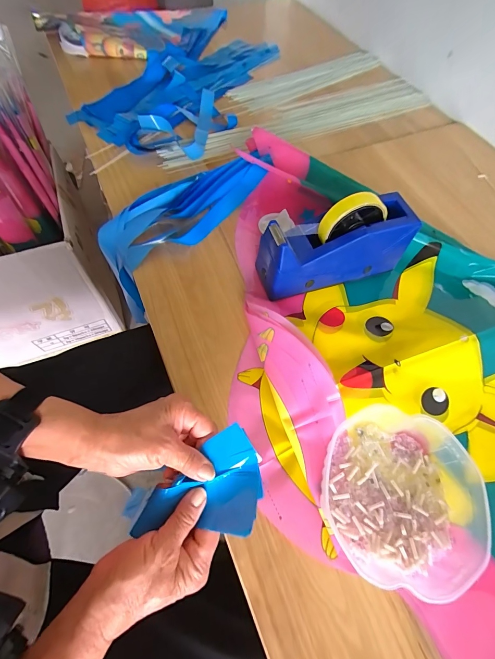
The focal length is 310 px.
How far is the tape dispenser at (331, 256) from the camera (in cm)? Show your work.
Edge pixels: (255, 265), (420, 223)
Actual size: about 22.6 cm
Size in pixels = sqrt((420 - 255)^2 + (265 - 223)^2) = 170 px
Depth = focal length * actual size / size in pixels = 310 * 22.6 / 170 = 41.2 cm
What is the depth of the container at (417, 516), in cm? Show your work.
Edge pixels: (421, 414), (421, 600)
Actual size: about 18.4 cm
Size in pixels = 600 - 414 = 186 px
Depth = focal length * actual size / size in pixels = 310 * 18.4 / 186 = 30.7 cm
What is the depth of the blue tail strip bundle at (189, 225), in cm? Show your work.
Edge pixels: (260, 165), (134, 319)
Actual size: about 32.8 cm
Size in pixels = sqrt((260 - 134)^2 + (319 - 165)^2) = 199 px
Depth = focal length * actual size / size in pixels = 310 * 32.8 / 199 = 51.1 cm
